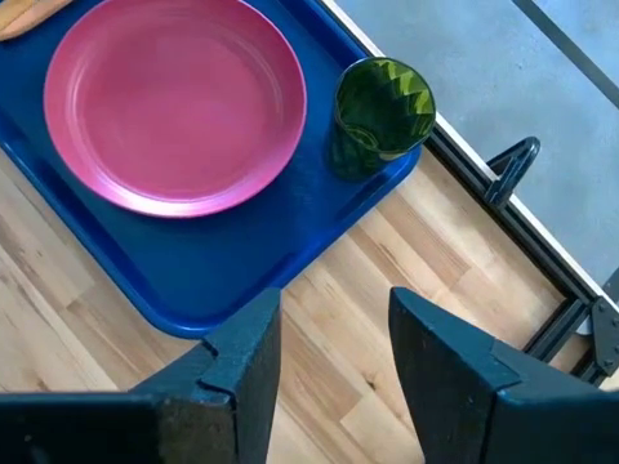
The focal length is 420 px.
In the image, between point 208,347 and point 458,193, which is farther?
point 458,193

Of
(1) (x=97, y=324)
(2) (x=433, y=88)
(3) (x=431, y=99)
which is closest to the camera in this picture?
(3) (x=431, y=99)

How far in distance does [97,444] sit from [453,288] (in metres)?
0.460

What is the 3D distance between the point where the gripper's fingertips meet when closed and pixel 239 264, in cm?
32.5

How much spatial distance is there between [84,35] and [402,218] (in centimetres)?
37.9

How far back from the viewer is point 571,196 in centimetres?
150.9

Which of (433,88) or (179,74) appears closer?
(179,74)

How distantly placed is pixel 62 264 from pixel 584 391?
1.435 ft

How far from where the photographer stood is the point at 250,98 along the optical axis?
448 millimetres

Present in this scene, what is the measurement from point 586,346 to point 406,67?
1.180ft

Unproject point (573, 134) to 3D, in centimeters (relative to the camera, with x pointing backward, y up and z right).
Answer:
(-156.9, 36.2, 98.0)

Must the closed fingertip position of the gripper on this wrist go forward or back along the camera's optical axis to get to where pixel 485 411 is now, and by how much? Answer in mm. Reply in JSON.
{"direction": "back", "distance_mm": 46}

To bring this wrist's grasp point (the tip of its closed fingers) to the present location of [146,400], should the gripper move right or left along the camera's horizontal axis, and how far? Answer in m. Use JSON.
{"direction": "left", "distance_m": 0.022}

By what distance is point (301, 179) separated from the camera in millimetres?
452

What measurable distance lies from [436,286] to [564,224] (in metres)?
1.271

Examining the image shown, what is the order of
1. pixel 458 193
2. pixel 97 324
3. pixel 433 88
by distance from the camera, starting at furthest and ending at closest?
pixel 433 88 > pixel 458 193 > pixel 97 324

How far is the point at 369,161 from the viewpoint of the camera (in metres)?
0.378

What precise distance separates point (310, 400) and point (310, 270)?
12.8 cm

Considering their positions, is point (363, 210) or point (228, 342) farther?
point (363, 210)

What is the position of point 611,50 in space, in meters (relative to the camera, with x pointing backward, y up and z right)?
(-1.684, 0.723, 1.204)

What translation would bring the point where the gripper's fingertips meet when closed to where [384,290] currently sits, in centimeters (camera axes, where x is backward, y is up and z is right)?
(-33.6, -4.3, 7.1)

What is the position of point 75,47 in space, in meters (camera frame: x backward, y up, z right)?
(-0.409, 0.184, -0.233)

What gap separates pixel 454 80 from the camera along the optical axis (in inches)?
60.18

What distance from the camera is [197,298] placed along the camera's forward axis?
41.0 cm

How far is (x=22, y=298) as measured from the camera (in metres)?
0.386

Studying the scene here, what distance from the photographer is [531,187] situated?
1.486m

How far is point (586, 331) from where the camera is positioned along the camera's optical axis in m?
0.453
